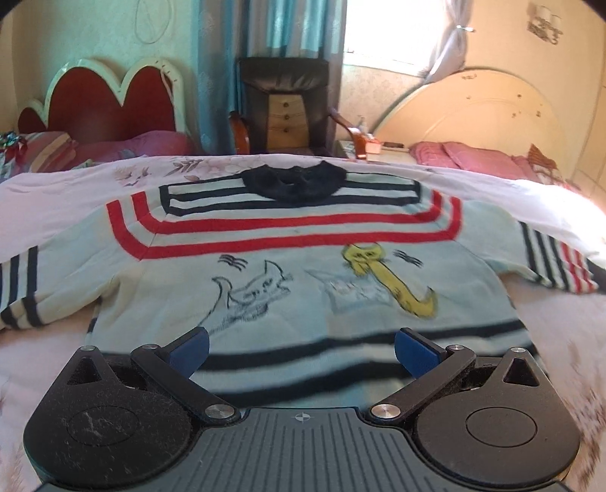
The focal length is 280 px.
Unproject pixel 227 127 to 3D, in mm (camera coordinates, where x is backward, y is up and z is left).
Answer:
(-1402, 746, 419)

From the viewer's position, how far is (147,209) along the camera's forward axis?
33.8 centimetres

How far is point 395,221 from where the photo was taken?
0.36 meters

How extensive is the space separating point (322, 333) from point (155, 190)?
31.6cm

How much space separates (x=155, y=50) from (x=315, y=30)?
891mm

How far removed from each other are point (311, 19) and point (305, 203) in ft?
4.41

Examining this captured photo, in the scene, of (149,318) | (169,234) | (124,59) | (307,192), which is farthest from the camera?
(124,59)

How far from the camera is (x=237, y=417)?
61mm

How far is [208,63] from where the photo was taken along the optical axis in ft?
3.76

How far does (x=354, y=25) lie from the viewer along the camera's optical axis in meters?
1.15

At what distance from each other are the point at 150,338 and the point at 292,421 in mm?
201

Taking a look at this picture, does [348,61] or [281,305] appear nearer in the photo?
[281,305]

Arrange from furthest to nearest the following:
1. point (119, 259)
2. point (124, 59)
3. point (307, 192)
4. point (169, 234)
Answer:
1. point (124, 59)
2. point (307, 192)
3. point (169, 234)
4. point (119, 259)

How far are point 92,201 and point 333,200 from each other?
14.82 inches

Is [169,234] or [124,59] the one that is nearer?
[169,234]

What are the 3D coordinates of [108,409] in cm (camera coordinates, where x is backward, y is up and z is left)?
(-5.3, -3.8, 5.0)

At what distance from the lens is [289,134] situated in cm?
129.2

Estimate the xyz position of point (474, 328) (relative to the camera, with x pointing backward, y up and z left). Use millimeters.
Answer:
(-239, -65, -169)

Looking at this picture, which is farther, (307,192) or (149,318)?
(307,192)

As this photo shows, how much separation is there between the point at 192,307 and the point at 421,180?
430mm

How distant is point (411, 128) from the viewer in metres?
1.56

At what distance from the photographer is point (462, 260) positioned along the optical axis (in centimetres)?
30.8

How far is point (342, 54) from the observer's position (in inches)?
46.19
